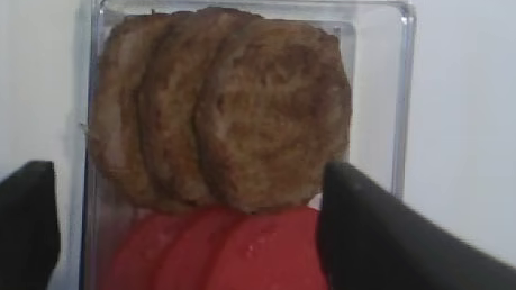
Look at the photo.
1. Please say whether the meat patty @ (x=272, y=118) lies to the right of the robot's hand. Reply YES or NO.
YES
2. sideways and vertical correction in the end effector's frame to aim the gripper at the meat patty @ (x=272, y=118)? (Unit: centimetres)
3.6 centimetres to the right; 2.9 centimetres down
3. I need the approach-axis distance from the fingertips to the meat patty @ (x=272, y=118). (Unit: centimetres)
approximately 10.8 centimetres
